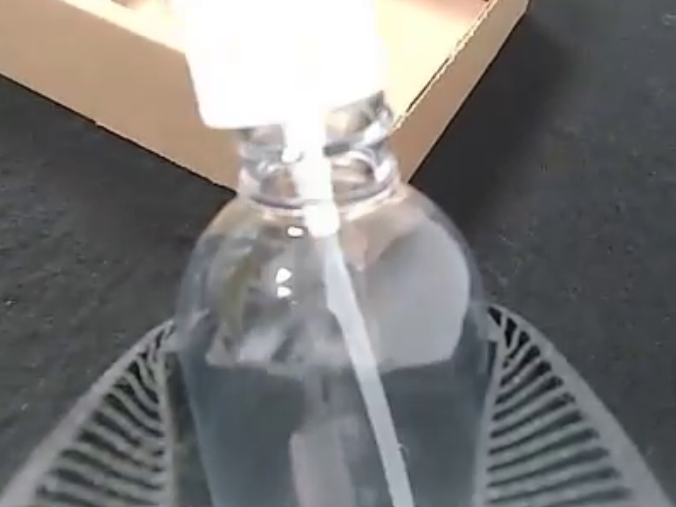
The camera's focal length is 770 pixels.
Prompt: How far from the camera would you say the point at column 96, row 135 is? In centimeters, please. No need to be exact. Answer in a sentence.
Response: Seen from the camera, the point at column 96, row 135 lies at a depth of 26 cm.

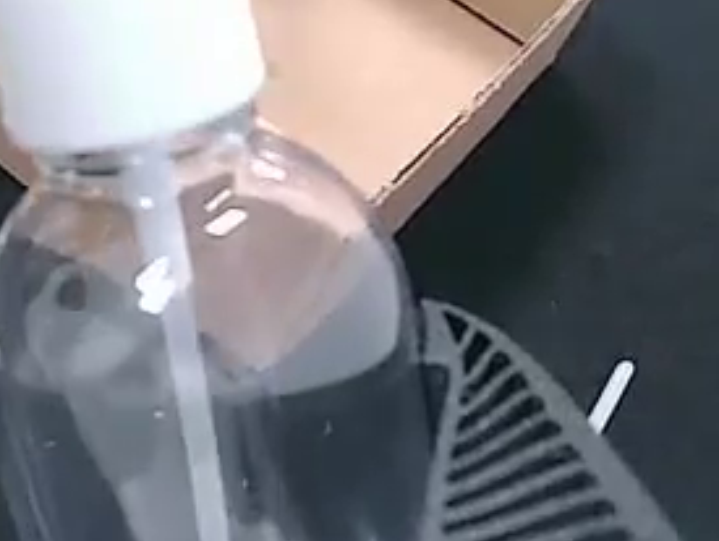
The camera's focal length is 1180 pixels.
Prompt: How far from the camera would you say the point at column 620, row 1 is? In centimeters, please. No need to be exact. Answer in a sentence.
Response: Seen from the camera, the point at column 620, row 1 lies at a depth of 35 cm.

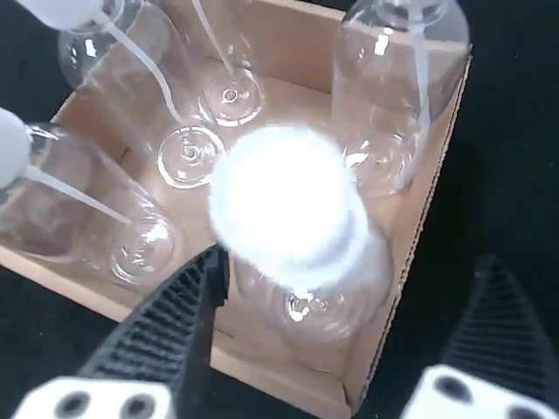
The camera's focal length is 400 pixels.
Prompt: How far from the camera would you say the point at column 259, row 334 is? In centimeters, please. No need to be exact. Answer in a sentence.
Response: Seen from the camera, the point at column 259, row 334 lies at a depth of 18 cm.

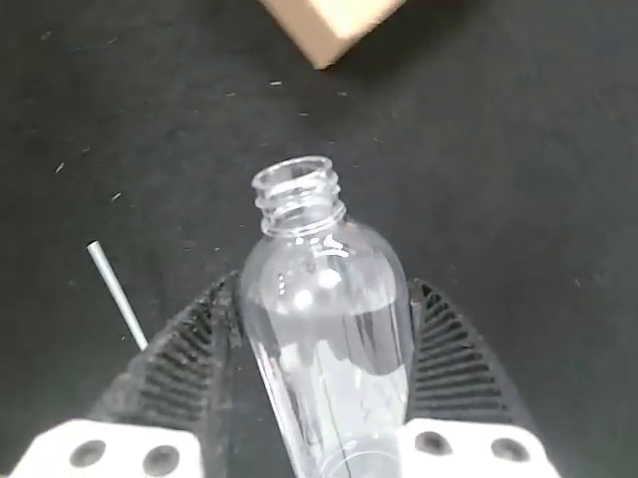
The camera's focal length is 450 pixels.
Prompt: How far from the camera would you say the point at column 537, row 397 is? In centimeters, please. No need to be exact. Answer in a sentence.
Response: Seen from the camera, the point at column 537, row 397 lies at a depth of 27 cm.

